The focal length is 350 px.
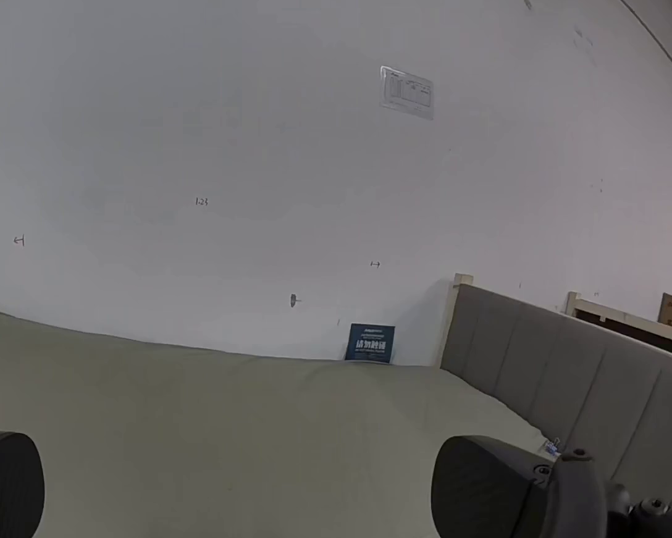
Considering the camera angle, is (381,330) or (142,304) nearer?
(142,304)

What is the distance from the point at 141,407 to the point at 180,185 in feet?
2.245

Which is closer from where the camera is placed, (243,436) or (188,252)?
(243,436)

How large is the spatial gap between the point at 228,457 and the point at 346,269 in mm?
765

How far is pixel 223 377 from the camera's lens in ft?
2.780

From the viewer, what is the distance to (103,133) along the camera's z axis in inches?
34.94

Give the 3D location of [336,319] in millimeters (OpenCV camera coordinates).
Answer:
(6, 173, 1207)

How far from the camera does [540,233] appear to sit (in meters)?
1.476

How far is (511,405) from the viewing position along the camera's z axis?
86.2cm

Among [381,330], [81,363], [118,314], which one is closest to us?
[81,363]

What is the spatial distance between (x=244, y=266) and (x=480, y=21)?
1.483 m

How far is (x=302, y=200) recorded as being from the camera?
1.120 m

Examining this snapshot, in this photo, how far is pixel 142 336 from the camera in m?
1.004

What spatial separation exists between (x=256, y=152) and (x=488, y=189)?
0.920 meters

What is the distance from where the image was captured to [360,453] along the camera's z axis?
25.01 inches

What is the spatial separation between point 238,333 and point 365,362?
0.444 m

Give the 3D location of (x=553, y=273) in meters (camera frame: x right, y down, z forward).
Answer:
(1.066, 0.025, 1.536)

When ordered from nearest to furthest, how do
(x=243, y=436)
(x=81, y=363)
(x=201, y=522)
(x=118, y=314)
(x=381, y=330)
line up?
1. (x=201, y=522)
2. (x=243, y=436)
3. (x=81, y=363)
4. (x=118, y=314)
5. (x=381, y=330)

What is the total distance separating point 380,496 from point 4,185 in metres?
1.391

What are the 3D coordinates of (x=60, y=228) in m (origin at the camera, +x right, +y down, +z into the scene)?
(-0.871, -0.133, 0.877)

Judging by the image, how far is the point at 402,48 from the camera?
1170 mm

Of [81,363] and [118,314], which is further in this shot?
[118,314]

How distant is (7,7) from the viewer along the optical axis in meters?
0.656
